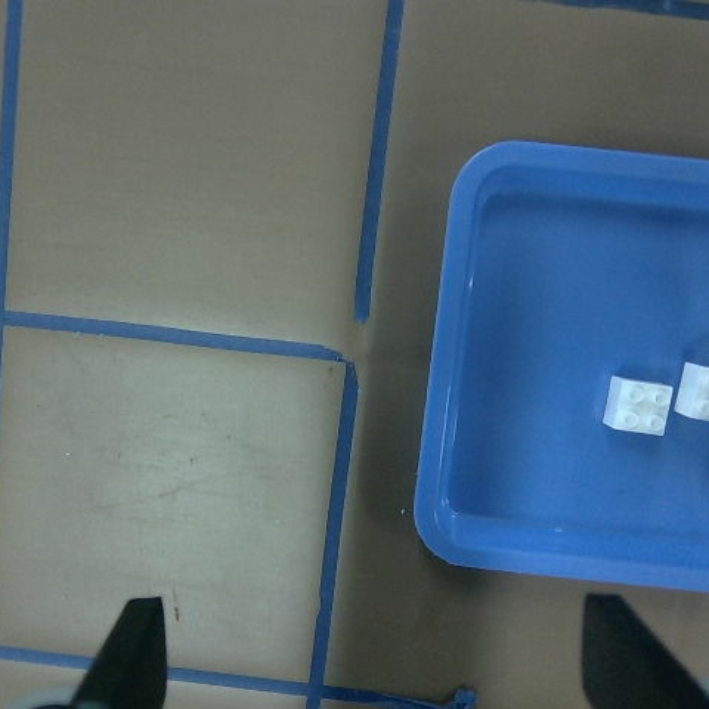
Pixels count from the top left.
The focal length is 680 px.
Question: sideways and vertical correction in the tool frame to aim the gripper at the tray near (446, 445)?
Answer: 2.7 inches right / 1.3 inches down

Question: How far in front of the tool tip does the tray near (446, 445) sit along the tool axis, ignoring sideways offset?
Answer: 11.7 inches

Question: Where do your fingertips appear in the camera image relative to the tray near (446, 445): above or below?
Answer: below

